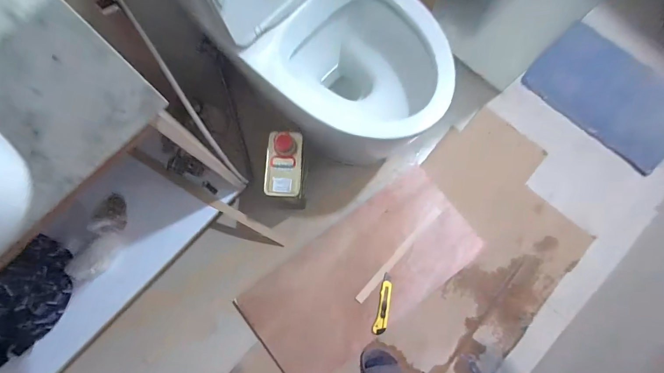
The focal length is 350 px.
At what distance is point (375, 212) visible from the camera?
1.017 meters

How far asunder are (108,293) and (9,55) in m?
0.818

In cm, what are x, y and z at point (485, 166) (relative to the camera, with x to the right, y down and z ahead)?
(48.0, -6.4, 108.7)

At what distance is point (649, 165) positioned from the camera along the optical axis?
3.549 ft

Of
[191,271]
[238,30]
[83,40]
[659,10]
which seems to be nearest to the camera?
[83,40]

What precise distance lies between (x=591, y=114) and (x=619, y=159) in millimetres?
160

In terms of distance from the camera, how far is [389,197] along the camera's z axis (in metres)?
1.026

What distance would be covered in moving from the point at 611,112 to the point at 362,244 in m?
0.873

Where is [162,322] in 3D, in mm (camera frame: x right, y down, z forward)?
(-473, 379, 966)

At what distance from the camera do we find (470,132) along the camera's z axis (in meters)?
1.103

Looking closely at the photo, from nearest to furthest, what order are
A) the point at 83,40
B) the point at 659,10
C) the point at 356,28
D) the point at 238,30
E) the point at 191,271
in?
the point at 83,40
the point at 238,30
the point at 356,28
the point at 191,271
the point at 659,10

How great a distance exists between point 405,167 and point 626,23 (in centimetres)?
115.2

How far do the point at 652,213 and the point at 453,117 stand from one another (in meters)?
0.660

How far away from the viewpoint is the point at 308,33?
773 mm

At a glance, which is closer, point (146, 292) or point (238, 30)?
point (238, 30)

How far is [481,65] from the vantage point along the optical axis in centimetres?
148.9

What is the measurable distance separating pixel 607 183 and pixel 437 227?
577 mm

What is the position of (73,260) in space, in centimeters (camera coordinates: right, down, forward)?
(-64.2, 18.5, 86.2)

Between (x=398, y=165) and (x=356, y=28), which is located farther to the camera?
(x=398, y=165)

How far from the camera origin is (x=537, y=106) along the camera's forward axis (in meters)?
1.188

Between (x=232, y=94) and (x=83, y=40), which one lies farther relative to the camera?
(x=232, y=94)

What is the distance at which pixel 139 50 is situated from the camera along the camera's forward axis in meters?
0.665

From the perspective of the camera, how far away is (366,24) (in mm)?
892
